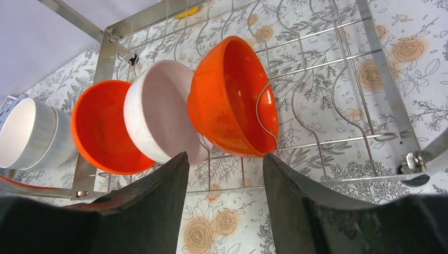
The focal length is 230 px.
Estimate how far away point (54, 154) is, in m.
0.374
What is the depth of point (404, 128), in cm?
22.3
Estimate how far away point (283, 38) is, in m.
0.319
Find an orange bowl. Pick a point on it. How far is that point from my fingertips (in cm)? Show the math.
Where the fingertips would meet: pixel (224, 157), depth: about 14.9 cm
Orange bowl: pixel (232, 63), depth: about 23.3 cm
Forward = object depth - fingertip depth = 23.3 - 14.9 = 8.4 cm
Right of the fingertips: about 0.7 cm
Down from the fingertips: about -8.5 cm
Distance = sqrt(forward^2 + right^2 + down^2) = sqrt(8.4^2 + 0.7^2 + (-8.5)^2) = 12.0 cm
